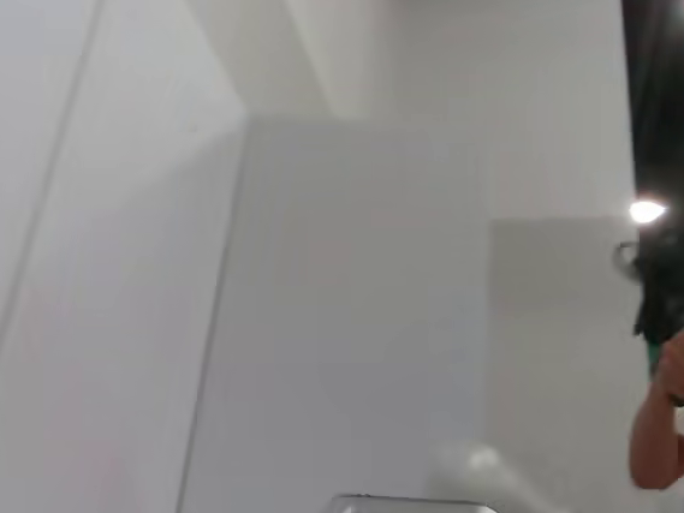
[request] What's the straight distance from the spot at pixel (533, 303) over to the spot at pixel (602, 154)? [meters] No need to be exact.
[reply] 0.5
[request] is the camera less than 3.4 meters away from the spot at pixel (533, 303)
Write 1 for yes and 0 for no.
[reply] 1
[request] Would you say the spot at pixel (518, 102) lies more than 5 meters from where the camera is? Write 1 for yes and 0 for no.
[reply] 0
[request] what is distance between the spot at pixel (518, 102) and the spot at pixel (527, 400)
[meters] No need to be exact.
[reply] 1.0
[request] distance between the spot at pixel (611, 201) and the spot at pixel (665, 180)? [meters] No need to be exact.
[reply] 3.0
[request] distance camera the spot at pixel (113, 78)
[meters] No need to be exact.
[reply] 0.8
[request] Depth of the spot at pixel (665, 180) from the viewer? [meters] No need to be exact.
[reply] 4.8
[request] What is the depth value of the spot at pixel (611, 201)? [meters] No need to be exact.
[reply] 2.1
